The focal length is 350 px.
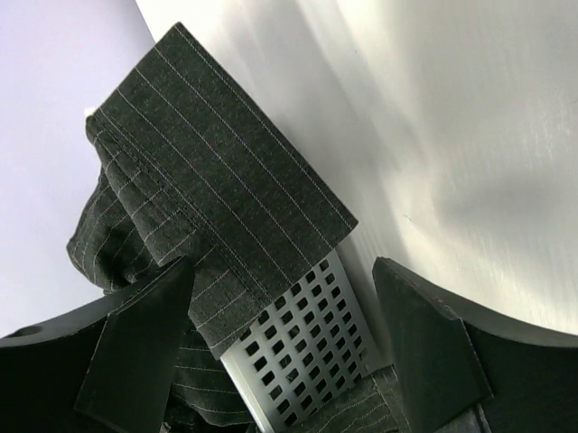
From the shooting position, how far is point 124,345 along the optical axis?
0.084 meters

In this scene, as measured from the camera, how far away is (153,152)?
145 mm

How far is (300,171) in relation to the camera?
0.141m

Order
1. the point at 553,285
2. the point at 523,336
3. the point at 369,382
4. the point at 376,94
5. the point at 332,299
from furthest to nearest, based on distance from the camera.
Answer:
1. the point at 332,299
2. the point at 369,382
3. the point at 376,94
4. the point at 553,285
5. the point at 523,336

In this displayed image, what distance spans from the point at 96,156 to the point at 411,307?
16.18 inches

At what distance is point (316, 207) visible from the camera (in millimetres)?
141

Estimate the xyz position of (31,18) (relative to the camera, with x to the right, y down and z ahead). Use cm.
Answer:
(-27.4, -21.3, 36.9)

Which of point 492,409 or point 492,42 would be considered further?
point 492,42

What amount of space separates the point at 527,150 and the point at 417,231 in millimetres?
69

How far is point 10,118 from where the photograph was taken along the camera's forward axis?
1.204ft

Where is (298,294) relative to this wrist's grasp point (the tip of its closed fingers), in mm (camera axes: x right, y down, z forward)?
(7, 26, 63)

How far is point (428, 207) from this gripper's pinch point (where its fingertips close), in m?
0.069

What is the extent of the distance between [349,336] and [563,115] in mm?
181

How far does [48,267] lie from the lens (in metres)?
0.392

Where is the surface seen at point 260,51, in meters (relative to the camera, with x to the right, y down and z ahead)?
(-0.018, -0.104, 0.216)

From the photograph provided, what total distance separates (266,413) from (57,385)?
0.150 m

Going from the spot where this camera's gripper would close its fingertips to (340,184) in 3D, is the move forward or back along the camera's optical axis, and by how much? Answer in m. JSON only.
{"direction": "forward", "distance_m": 0.061}

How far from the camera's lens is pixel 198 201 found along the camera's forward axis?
0.145m

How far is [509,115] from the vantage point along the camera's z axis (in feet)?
0.357

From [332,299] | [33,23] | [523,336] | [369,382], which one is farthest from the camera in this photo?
[33,23]

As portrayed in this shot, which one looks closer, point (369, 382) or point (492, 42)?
point (492, 42)

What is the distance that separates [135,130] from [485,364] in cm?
14.3

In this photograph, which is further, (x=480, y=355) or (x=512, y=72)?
(x=512, y=72)

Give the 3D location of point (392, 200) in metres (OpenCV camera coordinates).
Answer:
(0.051, -0.010, 0.176)

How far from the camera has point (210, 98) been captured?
13.9 centimetres

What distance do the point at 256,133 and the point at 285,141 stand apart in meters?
0.012

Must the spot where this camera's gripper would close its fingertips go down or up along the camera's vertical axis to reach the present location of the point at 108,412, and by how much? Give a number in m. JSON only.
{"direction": "down", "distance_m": 0.024}
